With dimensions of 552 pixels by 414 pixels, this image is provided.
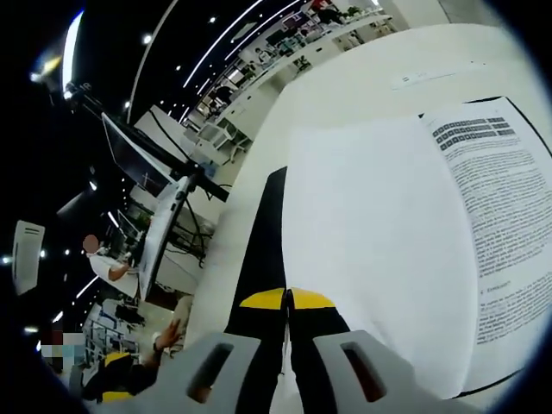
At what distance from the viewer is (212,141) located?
2819 millimetres

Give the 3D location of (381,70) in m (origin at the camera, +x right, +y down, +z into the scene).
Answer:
(0.240, -0.344, 0.295)

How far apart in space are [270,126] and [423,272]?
579mm

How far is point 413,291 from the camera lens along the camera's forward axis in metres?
0.104

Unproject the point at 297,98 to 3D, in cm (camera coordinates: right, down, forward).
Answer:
(4.8, -38.8, 54.4)

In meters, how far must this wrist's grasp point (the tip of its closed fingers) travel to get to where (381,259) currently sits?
0.086

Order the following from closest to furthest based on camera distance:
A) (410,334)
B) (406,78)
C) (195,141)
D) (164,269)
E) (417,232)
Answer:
1. (410,334)
2. (417,232)
3. (406,78)
4. (164,269)
5. (195,141)

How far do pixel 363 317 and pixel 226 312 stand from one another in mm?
213

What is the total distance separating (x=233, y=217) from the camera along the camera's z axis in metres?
0.388

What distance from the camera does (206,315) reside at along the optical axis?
279 mm

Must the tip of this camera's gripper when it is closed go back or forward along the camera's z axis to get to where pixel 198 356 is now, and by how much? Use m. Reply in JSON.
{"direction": "back", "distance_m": 0.083}

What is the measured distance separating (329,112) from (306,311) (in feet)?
1.252

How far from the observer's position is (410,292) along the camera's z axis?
0.105 metres

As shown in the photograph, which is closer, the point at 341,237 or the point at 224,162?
the point at 341,237

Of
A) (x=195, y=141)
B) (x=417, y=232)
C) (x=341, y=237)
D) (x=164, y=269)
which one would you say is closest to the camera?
(x=417, y=232)

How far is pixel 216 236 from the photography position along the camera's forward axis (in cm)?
40.2

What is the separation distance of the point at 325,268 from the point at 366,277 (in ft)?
0.155

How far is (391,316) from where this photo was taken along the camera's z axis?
0.350ft

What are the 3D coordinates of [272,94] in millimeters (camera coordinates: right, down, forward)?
(-159, -1658, 2212)

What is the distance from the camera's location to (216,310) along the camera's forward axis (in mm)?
268

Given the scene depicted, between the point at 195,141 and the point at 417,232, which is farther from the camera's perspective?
the point at 195,141

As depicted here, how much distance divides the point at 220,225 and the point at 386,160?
14.64 inches

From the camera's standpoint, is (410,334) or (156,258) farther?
(156,258)

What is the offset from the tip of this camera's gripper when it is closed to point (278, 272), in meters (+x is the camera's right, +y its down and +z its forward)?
(-0.010, 0.016, 0.095)

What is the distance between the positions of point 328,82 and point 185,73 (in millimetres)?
5244

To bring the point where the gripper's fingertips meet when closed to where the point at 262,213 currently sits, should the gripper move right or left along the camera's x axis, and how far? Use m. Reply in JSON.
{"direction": "left", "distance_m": 0.040}

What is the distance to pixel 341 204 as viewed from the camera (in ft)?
0.671
